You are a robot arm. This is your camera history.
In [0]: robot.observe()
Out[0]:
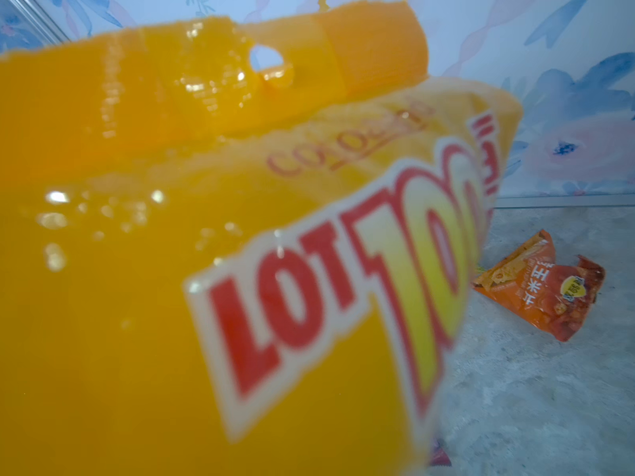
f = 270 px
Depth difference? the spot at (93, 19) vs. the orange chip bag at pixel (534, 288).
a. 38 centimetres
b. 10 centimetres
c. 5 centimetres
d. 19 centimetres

b.

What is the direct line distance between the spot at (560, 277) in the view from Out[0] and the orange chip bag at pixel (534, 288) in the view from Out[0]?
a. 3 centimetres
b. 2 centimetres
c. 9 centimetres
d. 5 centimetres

a.

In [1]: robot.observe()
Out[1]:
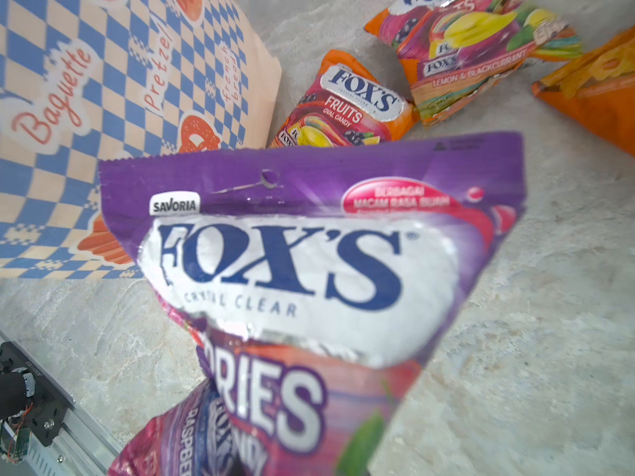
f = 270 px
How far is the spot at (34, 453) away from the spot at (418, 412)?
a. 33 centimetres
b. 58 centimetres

b.

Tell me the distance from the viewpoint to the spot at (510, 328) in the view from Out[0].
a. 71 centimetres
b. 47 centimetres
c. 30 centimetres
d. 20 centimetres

b.

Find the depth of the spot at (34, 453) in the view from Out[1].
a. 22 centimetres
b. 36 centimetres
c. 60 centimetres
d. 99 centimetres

b.

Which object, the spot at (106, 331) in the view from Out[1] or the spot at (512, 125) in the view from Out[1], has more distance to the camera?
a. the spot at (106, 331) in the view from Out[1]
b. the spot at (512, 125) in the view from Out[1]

a.

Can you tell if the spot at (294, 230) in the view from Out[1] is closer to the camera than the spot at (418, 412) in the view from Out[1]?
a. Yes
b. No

a.

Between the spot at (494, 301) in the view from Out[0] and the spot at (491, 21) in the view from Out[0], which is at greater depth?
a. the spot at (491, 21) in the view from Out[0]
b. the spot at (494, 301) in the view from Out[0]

b.

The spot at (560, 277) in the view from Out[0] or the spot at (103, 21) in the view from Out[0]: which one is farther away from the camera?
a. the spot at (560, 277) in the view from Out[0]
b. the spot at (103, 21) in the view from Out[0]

b.

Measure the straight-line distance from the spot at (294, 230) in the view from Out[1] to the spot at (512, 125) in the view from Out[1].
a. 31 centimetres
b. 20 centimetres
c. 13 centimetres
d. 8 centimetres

a.

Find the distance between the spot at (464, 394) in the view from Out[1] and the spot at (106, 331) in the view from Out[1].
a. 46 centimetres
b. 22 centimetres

a.

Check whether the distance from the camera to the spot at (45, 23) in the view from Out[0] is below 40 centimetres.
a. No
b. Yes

a.

